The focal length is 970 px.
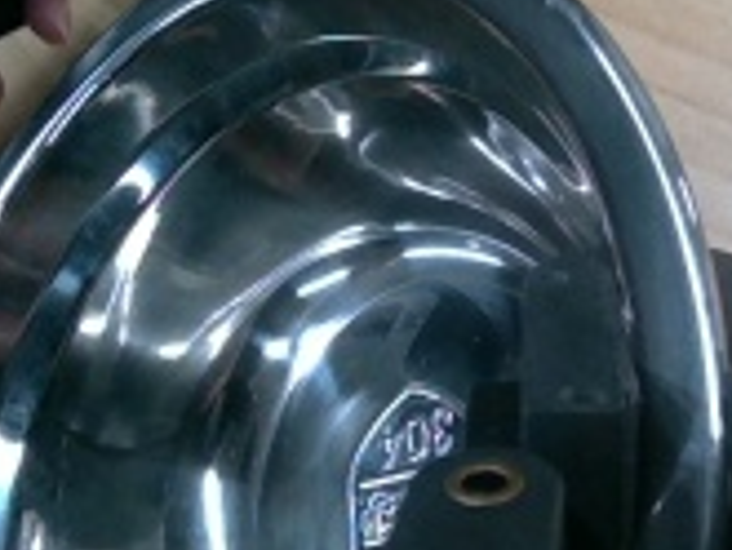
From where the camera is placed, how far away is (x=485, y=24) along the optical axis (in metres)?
0.11

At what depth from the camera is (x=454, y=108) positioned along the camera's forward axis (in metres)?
0.16

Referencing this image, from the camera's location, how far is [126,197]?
7.55 inches

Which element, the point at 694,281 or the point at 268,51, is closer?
the point at 694,281

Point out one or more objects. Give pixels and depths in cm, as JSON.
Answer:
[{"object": "bowl", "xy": [286, 321], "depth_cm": 18.4}]

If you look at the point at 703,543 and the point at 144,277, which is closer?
the point at 703,543

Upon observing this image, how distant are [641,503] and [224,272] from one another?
0.12 meters

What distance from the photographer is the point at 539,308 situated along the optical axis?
90 mm

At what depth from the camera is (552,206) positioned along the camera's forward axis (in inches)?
5.55

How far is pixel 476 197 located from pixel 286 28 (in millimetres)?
43

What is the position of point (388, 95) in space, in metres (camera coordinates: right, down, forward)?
(0.004, -0.030, 0.165)

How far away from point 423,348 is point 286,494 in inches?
1.48

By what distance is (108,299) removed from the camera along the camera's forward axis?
19.4cm

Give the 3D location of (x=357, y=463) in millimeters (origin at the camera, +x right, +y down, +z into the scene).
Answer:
(-1, 33, 170)

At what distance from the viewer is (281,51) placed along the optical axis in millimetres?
170

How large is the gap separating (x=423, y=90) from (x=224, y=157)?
45 mm

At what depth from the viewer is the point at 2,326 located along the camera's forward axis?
19.3 centimetres
